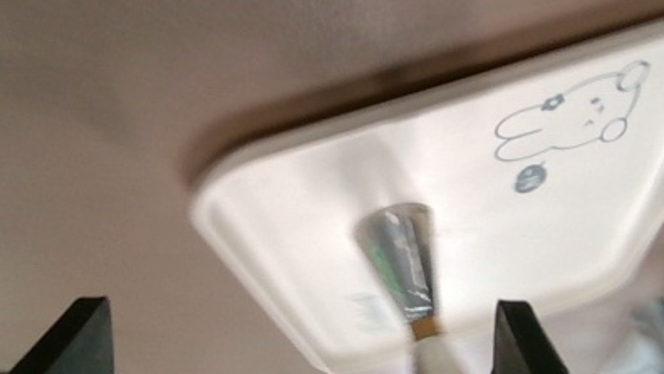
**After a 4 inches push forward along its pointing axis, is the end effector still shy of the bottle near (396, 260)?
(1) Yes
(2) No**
(1) Yes

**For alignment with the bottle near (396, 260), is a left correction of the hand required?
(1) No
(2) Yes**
(1) No

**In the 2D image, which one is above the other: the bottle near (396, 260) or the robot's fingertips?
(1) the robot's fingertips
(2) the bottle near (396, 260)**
(2) the bottle near (396, 260)

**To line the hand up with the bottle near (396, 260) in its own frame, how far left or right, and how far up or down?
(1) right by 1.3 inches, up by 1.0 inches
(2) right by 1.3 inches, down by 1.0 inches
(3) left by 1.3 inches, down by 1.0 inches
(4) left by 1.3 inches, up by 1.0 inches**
(2) right by 1.3 inches, down by 1.0 inches

